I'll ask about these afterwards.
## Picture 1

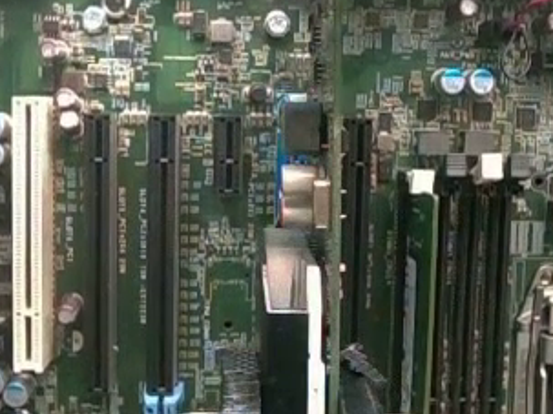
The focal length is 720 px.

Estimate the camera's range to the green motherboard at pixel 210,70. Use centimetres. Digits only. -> 22.9
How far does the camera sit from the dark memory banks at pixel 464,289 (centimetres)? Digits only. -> 24.0
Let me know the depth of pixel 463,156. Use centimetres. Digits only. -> 22.0
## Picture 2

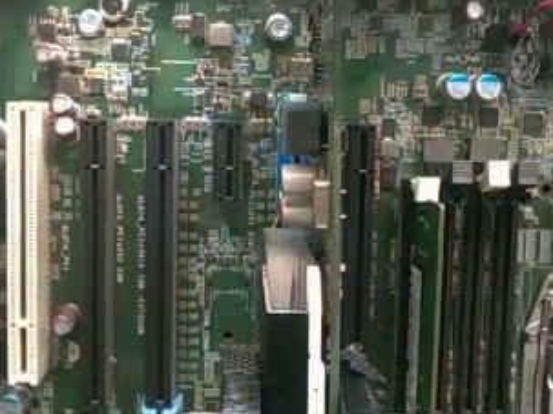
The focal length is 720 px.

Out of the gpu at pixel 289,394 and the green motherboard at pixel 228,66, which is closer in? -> gpu
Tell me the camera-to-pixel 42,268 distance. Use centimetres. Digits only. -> 22.1
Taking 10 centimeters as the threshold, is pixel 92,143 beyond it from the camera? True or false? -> true
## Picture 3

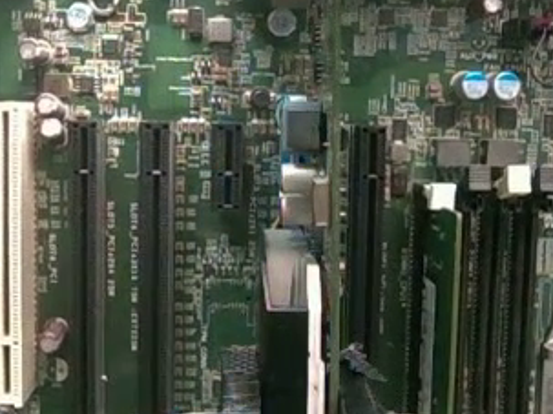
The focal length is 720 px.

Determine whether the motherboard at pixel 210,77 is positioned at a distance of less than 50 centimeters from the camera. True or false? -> true
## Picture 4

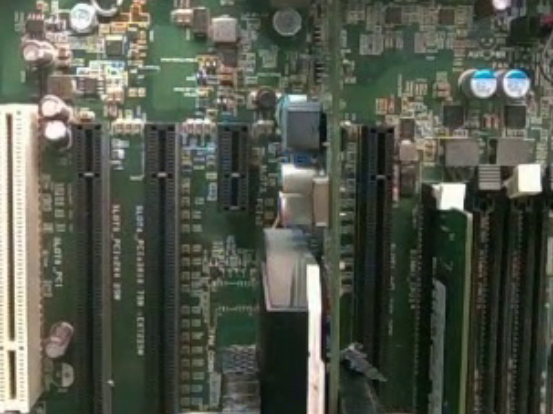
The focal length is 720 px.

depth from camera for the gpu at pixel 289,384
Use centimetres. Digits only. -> 13.8
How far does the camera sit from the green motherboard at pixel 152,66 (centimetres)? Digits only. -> 20.4
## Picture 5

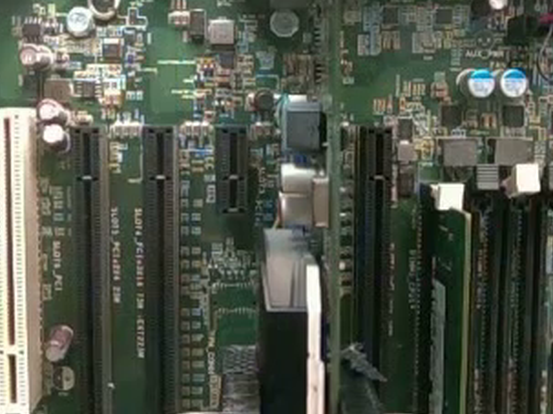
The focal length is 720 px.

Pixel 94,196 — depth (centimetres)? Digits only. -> 20.1
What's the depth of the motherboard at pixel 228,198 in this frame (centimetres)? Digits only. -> 20.8
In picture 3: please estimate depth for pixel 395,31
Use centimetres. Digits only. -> 20.9
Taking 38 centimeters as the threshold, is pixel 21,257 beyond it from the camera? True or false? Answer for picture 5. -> false
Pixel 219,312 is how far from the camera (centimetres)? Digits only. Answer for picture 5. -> 21.6
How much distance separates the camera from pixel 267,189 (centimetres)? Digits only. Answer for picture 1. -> 23.5
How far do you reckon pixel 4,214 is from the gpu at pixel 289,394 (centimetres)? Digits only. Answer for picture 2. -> 13.4
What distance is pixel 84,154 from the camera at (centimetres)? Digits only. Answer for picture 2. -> 21.9
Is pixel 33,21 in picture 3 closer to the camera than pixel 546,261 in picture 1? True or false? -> true
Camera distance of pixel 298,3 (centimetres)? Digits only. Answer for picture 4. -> 20.1
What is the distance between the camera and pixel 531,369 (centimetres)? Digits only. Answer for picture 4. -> 22.0
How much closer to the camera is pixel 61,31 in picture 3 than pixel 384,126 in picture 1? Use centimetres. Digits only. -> 3.1
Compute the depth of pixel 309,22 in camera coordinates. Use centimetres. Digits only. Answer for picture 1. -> 22.9
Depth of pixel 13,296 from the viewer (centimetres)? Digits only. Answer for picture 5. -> 20.0
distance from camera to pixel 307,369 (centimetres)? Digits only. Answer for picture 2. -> 12.6
